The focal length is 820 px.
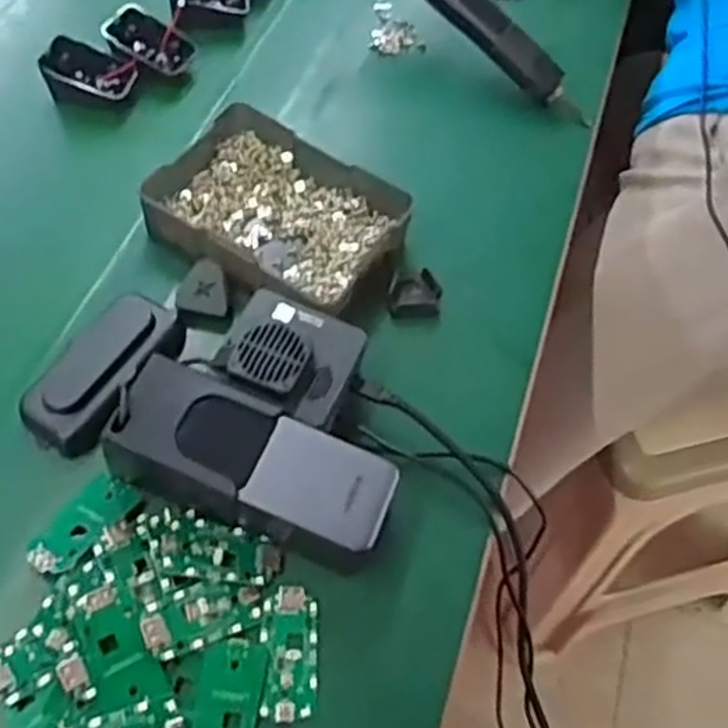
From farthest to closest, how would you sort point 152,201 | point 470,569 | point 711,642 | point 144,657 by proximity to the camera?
point 711,642 > point 152,201 > point 470,569 > point 144,657

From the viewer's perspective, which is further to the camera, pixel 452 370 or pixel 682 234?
pixel 682 234

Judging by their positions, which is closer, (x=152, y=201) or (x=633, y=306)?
(x=152, y=201)

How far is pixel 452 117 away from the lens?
0.702 meters

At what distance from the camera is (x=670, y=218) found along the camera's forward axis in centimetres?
66.0

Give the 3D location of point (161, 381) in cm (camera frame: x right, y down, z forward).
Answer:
(-11.3, 0.8, 46.7)

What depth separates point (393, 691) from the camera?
1.485ft

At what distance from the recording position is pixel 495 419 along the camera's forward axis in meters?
0.542

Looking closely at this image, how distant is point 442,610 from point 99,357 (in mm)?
249

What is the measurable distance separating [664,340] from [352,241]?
29.7cm

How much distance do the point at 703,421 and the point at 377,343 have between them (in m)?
0.346

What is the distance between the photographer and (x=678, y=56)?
75.3cm

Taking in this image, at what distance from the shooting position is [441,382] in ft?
1.828

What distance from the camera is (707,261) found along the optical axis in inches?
25.96

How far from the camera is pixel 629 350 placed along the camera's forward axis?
70.4 cm

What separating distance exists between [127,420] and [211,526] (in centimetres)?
7.8

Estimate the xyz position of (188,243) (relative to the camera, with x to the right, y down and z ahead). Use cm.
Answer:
(-11.9, -8.3, 55.5)

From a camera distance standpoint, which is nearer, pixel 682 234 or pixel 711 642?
pixel 682 234

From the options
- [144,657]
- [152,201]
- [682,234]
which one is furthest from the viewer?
[682,234]

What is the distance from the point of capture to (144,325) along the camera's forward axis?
1.696 ft

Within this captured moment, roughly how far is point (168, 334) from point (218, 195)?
0.405 ft

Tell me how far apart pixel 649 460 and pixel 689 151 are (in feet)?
0.976

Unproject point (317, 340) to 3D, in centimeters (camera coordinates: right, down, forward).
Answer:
(-2.8, -1.5, 50.3)
